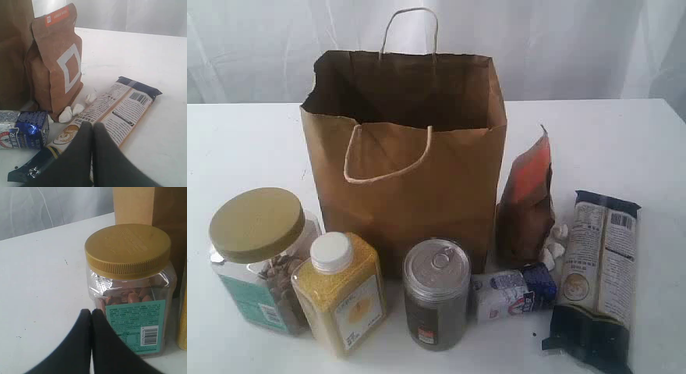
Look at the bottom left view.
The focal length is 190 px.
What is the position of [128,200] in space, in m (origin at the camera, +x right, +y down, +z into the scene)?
(0.052, -0.119, 0.282)

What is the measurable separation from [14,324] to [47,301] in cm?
7.1

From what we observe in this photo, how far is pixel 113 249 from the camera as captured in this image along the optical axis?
0.192 m

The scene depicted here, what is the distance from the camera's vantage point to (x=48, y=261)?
0.499 metres

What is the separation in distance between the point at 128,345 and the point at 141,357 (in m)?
0.034

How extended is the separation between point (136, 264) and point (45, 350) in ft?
0.660

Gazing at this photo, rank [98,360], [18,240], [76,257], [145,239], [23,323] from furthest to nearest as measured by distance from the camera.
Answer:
[18,240] > [76,257] > [23,323] > [145,239] > [98,360]

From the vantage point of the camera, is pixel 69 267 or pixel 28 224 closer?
pixel 69 267

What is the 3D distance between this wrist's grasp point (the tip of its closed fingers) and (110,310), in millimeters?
89

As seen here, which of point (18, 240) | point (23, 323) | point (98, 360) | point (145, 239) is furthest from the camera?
point (18, 240)

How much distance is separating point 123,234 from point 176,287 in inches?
6.49

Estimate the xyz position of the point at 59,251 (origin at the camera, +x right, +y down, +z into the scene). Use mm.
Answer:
(-95, -81, 535)

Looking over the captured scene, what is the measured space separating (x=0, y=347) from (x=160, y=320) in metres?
0.244

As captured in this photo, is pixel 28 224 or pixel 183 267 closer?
pixel 183 267

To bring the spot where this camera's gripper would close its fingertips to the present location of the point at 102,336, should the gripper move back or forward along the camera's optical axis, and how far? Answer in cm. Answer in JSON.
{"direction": "back", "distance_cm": 3.6}

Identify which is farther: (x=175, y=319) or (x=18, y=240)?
(x=18, y=240)

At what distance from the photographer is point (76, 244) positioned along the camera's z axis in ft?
1.839

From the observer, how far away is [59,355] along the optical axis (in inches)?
2.80

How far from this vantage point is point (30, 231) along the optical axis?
75.1cm

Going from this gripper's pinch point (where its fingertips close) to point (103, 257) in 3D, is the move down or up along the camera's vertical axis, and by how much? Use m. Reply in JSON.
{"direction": "up", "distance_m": 0.048}

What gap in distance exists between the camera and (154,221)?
250 mm

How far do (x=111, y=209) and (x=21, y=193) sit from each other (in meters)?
0.358

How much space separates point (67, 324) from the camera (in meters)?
0.326

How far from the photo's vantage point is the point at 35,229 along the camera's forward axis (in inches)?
29.63

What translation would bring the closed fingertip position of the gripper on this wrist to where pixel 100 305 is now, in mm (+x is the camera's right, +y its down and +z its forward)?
(9, 0, 87)

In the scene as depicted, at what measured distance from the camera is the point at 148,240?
0.652 ft

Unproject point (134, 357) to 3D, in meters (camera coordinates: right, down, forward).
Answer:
(0.015, 0.027, 0.071)
